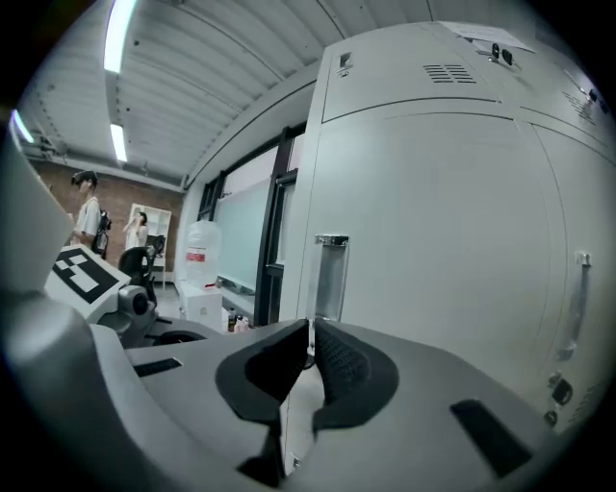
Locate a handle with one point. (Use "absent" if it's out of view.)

(330, 274)

